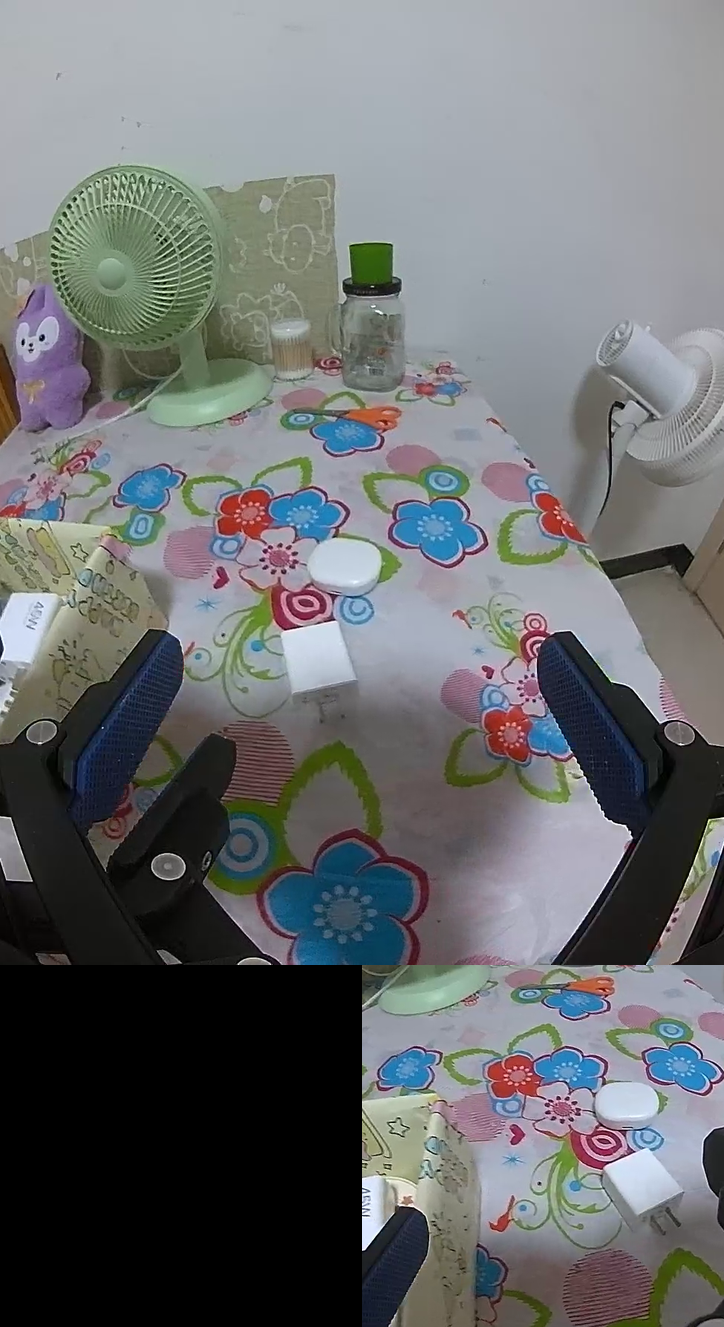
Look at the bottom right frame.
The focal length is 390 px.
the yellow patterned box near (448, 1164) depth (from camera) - 202 mm.
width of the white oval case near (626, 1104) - 55 mm.
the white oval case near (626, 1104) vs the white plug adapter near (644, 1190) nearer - The white plug adapter.
